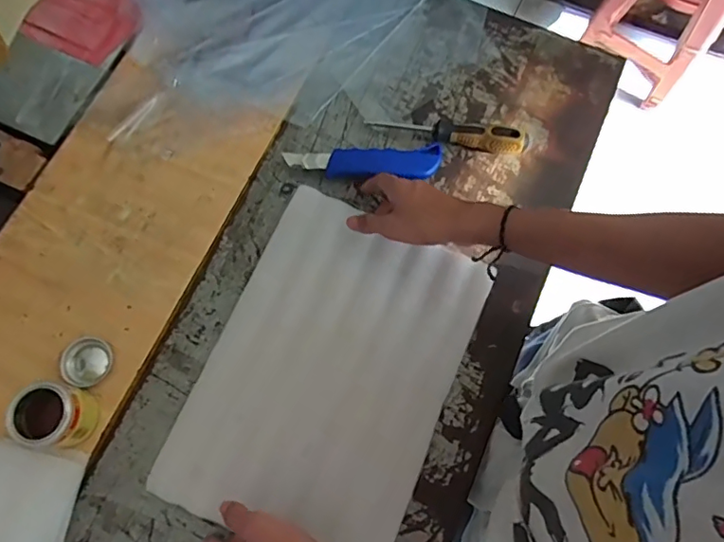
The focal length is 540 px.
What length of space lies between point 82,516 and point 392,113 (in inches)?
20.97

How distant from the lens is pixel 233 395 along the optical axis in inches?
21.48

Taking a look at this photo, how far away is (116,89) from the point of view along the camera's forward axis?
0.642 meters

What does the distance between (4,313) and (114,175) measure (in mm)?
183

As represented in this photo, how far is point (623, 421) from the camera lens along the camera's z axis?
0.968 feet

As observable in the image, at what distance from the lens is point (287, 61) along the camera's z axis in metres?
0.651

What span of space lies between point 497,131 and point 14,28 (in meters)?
0.600

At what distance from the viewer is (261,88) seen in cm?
64.4

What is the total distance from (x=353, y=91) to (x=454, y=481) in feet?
1.466

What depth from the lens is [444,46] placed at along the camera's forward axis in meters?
0.671

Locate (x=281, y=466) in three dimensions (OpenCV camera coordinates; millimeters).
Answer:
(-79, 192, 531)

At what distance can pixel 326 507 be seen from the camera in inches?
20.55

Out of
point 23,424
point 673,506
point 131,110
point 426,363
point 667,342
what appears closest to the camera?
point 673,506

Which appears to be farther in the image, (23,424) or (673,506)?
(23,424)

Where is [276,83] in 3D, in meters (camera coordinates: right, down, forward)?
(-0.102, -0.223, 0.645)

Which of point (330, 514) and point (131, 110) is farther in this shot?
point (131, 110)

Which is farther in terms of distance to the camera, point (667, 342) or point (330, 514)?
point (330, 514)

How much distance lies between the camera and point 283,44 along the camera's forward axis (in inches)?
25.80

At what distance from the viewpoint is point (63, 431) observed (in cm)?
48.4

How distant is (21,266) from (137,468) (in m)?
0.248

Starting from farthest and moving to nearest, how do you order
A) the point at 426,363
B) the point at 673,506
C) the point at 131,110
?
1. the point at 131,110
2. the point at 426,363
3. the point at 673,506

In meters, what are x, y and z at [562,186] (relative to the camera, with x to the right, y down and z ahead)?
(0.232, -0.098, 0.626)

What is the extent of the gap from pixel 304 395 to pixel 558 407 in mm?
280
